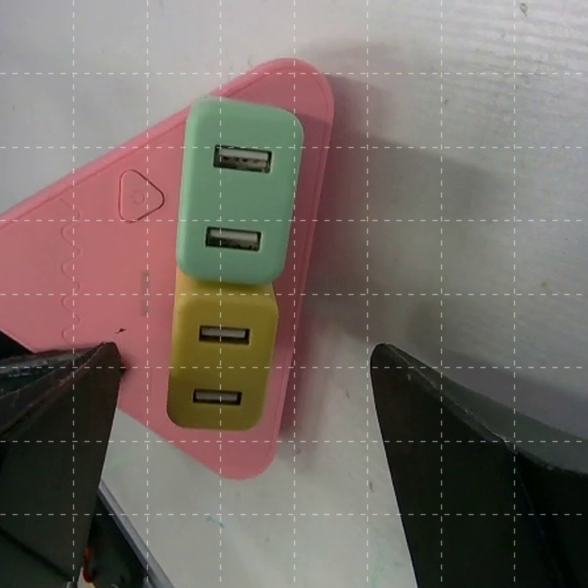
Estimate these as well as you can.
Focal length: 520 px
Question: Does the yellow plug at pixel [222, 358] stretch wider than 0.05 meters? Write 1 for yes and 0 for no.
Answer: 0

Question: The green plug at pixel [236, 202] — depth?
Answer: 0.117 meters.

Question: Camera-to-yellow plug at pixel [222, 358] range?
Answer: 0.130 meters.

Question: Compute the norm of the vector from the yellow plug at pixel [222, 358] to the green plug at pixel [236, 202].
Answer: 0.039 meters.

